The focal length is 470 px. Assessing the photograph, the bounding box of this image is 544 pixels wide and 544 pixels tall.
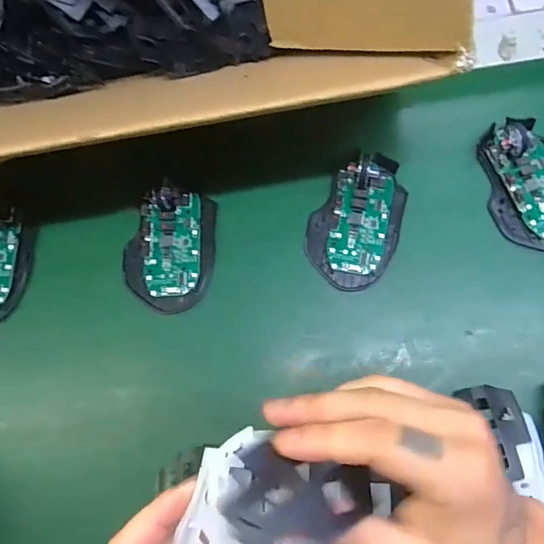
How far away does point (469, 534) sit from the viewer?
0.187 m

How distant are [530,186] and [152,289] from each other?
0.321 m

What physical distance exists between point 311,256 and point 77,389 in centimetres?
22.5

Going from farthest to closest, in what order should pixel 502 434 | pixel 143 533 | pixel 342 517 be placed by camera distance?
pixel 502 434 > pixel 143 533 > pixel 342 517

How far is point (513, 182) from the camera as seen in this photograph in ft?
1.180

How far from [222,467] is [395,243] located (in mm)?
235

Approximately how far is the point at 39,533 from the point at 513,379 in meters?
0.385

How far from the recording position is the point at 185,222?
399 millimetres

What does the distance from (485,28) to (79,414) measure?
48.9 centimetres

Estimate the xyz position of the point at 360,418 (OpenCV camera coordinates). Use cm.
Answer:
(3.9, 6.3, 19.8)

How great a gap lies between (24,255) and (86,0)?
0.207m

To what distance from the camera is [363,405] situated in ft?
0.674

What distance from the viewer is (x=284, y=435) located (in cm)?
20.6

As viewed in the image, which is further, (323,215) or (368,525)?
(323,215)

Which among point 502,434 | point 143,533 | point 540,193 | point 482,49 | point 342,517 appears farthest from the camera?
point 482,49

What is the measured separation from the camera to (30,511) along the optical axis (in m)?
0.387

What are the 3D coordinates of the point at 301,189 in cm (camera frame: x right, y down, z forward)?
(2.7, -7.2, 40.5)

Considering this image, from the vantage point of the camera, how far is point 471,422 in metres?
0.199

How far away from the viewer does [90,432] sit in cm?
41.0

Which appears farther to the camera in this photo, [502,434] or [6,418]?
[6,418]

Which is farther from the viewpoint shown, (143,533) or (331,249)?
(331,249)

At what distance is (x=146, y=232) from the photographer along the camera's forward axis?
0.400 metres

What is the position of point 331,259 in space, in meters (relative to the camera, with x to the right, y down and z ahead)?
(0.050, -0.010, 0.375)
